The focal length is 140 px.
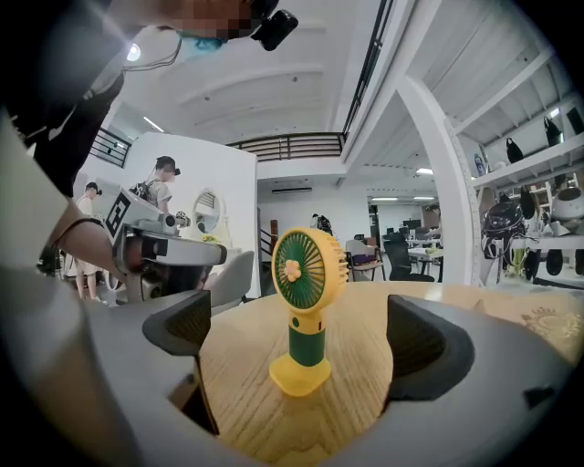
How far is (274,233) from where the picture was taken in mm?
3214

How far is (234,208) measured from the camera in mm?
1752

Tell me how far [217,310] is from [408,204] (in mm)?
7151

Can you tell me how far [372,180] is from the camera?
3.827 m

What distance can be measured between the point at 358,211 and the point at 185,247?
177.83 inches

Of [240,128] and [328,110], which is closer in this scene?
[328,110]

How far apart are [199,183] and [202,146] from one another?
70.7cm

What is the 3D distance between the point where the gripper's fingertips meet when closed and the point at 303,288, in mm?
17

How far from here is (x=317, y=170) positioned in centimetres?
313.8

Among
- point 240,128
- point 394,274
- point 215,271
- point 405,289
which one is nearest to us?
point 405,289

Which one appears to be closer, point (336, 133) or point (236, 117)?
point (336, 133)

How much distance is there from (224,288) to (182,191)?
2.069 meters

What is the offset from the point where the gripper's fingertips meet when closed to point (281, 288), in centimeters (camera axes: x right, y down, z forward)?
(-0.4, 0.4, 2.3)

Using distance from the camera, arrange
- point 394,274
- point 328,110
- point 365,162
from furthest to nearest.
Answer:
point 328,110, point 365,162, point 394,274

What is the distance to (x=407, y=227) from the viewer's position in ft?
13.951

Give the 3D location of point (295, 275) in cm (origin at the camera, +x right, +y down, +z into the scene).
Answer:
(0.2, 3.7, 11.3)

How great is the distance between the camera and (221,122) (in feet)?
15.726

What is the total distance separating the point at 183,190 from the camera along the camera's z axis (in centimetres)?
183.6

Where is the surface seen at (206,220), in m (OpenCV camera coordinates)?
(-1.213, -0.143, 1.769)

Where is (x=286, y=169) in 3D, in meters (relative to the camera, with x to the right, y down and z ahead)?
(-0.163, -1.495, 3.214)

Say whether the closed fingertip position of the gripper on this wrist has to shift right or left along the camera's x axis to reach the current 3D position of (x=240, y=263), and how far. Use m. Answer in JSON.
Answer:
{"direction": "left", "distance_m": 0.273}

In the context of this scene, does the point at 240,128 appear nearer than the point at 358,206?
No

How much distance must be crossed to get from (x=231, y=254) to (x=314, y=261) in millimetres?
1536

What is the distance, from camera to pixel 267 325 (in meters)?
0.204

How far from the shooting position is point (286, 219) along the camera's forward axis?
13.920ft

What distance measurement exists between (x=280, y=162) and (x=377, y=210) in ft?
14.007

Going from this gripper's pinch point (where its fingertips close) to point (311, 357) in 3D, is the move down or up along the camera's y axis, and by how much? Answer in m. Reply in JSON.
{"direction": "down", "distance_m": 0.070}
